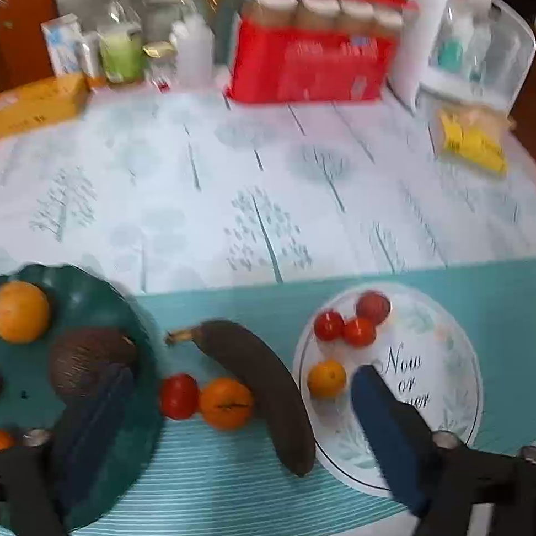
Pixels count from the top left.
<question>Does the left side of the frame lie nearer to the tomato near (x=179, y=396) than the right side does?</question>
<answer>yes</answer>
<question>After rotating the image a quarter turn to the left, would the tomato near (x=179, y=396) sit below or above the small orange near (x=327, y=378)?</question>
<answer>below</answer>
<question>If you covered the half of the photo that does show the avocado near (x=91, y=363), which half would stay visible, right or left?</question>
<answer>right</answer>
